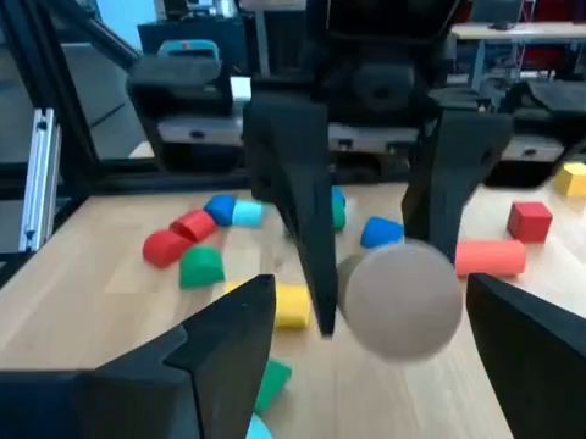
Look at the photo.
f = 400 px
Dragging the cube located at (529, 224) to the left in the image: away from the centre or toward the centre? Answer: toward the centre
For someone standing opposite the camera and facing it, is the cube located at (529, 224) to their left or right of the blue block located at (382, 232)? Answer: left
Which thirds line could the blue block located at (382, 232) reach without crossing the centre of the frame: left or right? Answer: right
